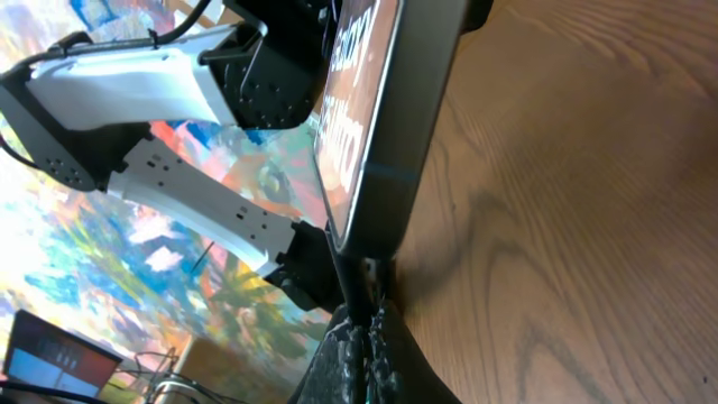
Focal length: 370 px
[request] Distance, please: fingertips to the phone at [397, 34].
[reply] 7.6cm
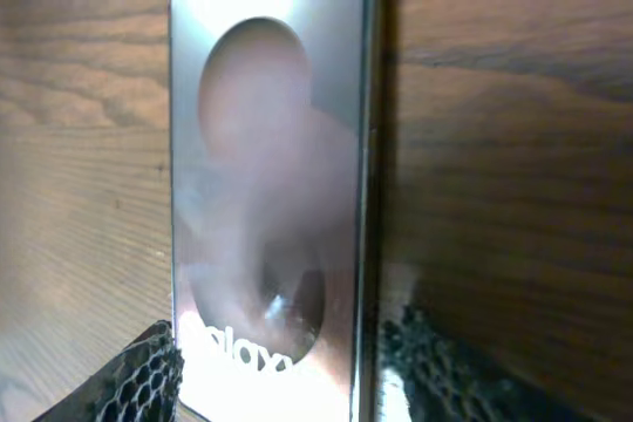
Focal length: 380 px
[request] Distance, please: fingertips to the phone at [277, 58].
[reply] 7.5cm
